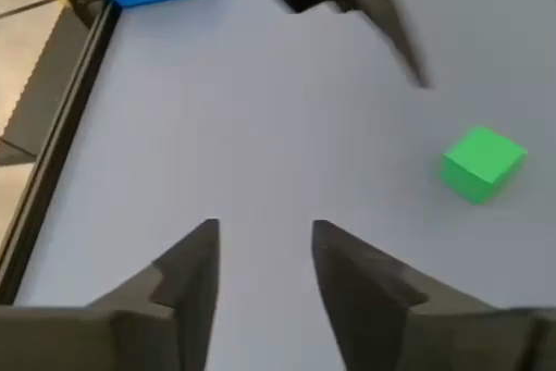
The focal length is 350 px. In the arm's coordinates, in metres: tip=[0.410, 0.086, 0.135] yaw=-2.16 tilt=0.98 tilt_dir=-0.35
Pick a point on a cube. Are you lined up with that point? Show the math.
Cube: pixel (482, 165)
Where the gripper would land, going straight down: (327, 325)
Gap right in the image ≈ 0.105 m
Gap up in the image ≈ 0.074 m
Image right, in the arm's axes = (cos(yaw), sin(yaw)) = (cos(-2.16), sin(-2.16)) = (-0.556, -0.831)
Image up, in the arm's axes = (-sin(yaw), cos(yaw)) = (0.831, -0.556)
Move = gap right × image right + gap up × image up = 0.105 × (-0.556, -0.831) + 0.074 × (0.831, -0.556) = (0.003, -0.128) m
Target = tip + move = (0.410, 0.086) + (0.003, -0.128) = (0.413, -0.042) m
Length of the move = √(0.003² + (-0.128)²) = 0.128 m
Lined up (within 0.02 m)? 0.128 ≥ 0.02, so no
